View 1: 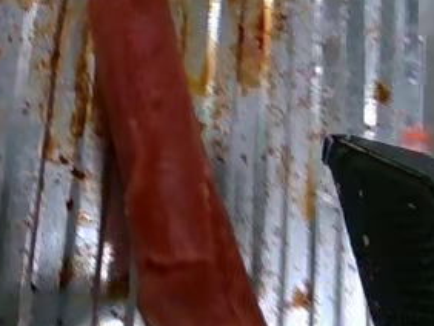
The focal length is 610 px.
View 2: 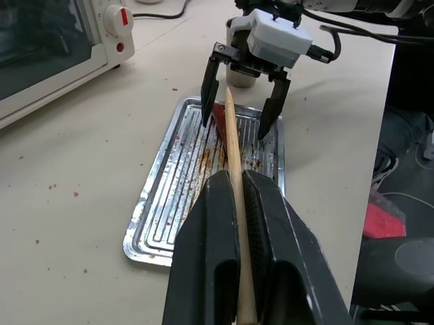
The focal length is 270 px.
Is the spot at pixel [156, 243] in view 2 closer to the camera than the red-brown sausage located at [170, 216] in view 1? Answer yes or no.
no

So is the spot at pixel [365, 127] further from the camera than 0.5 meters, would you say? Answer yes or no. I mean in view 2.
no

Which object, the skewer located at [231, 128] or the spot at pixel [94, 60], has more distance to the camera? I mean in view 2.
the spot at pixel [94, 60]

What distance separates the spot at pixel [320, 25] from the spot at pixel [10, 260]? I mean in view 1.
about 0.093 meters

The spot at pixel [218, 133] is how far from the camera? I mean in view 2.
about 0.336 meters

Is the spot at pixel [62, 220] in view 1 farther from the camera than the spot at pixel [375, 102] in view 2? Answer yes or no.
no

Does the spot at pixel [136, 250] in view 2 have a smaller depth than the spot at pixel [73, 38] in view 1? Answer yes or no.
no

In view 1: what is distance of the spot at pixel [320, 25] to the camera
about 0.154 meters

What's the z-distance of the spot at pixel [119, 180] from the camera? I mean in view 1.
about 0.129 meters

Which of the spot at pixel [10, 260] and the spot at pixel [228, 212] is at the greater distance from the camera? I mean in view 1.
the spot at pixel [228, 212]

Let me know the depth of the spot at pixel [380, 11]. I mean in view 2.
about 0.307 meters

